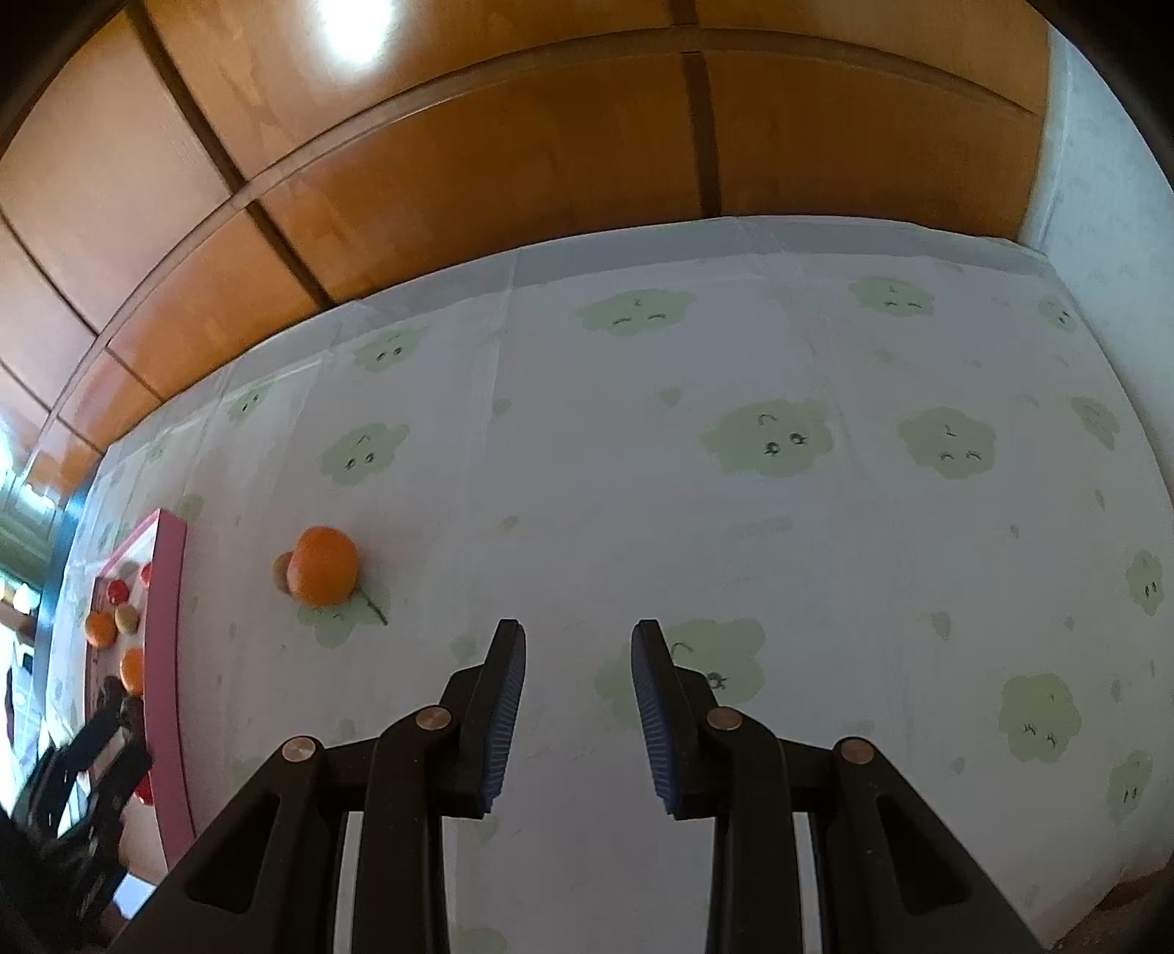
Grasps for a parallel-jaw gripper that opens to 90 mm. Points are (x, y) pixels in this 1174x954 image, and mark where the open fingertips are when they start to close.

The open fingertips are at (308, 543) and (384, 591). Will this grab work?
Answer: Yes

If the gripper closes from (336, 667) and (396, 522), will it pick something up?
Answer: No

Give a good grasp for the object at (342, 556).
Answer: [[296, 622], [375, 524]]

